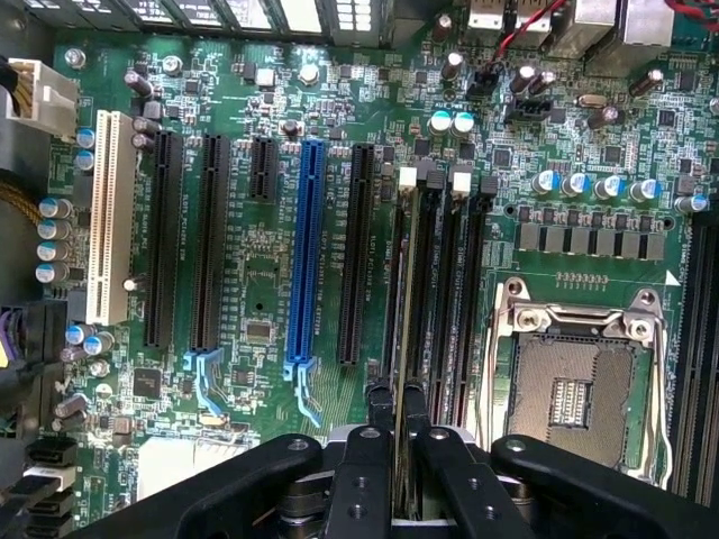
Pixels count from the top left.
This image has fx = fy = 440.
Give the 3D distance separating the spot at pixel [667, 179] and the CPU socket near [579, 387].
9.5 centimetres
What's the distance to the ram near [406, 281] from the camera position?
17.9 centimetres
For this image, determine the depth of the spot at pixel [671, 80].
18.1 centimetres
Work out how far the spot at pixel [603, 119] is from the spot at pixel [671, 80].
3.9 centimetres
Give me the range from the camera to the CPU socket near [579, 387].
18.4 centimetres
What's the range from the camera to the spot at pixel [167, 117]?
18.6 centimetres
Estimate the camera's range to the spot at pixel [334, 414].
19.0 centimetres
